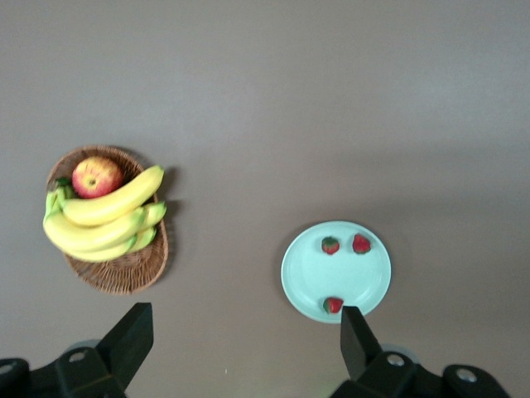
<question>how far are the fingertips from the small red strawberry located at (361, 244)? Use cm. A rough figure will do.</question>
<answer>around 44 centimetres</answer>
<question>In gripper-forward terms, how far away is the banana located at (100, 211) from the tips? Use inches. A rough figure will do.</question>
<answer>around 14 inches</answer>
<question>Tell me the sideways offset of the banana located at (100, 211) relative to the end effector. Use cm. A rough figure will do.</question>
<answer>26 centimetres left</answer>
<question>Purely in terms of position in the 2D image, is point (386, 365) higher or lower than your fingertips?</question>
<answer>lower</answer>
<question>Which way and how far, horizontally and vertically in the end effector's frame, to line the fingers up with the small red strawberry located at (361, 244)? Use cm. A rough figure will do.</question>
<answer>18 centimetres right, 5 centimetres down</answer>
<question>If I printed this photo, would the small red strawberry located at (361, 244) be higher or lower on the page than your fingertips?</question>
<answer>higher</answer>
